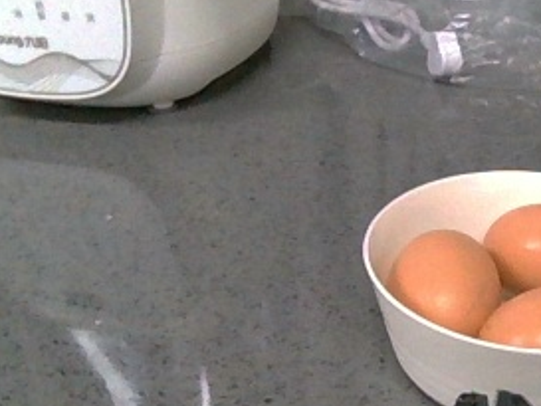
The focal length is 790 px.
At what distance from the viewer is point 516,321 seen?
0.784 feet

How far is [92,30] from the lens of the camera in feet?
1.517

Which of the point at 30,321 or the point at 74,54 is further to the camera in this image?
the point at 74,54

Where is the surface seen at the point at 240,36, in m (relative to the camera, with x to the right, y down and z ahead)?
(-0.017, -0.107, 0.525)

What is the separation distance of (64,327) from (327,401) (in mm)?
115

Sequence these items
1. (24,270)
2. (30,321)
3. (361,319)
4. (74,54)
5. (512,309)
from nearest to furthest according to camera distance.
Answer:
(512,309), (361,319), (30,321), (24,270), (74,54)

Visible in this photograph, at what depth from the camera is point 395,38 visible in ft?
1.853

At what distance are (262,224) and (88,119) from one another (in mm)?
179

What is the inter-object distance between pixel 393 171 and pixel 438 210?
0.122 m

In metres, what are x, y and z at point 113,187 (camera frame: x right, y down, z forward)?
(-0.080, -0.008, 0.434)

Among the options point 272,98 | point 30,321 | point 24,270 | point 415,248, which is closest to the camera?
point 415,248

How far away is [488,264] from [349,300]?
0.070m

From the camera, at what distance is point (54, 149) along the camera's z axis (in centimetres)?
48.0

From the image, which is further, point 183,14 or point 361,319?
point 183,14

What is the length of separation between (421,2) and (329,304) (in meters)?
0.302

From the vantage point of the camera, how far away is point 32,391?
0.295 metres

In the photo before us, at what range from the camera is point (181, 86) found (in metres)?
0.502

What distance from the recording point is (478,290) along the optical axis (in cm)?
26.2

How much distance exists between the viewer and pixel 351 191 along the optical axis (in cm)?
41.0

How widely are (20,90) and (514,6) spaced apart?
0.318 metres

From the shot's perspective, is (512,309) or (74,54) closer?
(512,309)

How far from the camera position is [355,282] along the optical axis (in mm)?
335

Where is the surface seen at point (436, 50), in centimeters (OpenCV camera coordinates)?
(11.5, -10.5, 53.7)
